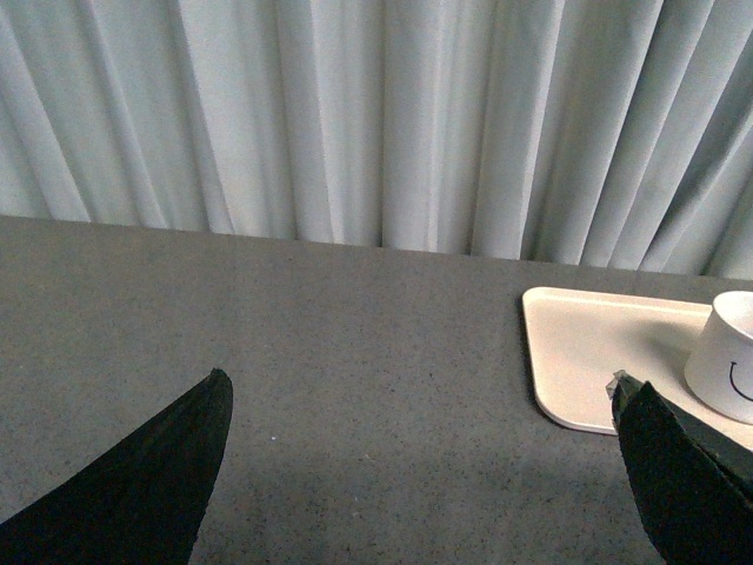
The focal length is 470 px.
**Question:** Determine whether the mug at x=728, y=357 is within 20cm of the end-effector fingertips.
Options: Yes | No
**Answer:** No

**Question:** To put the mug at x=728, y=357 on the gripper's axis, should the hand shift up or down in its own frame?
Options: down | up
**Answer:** down

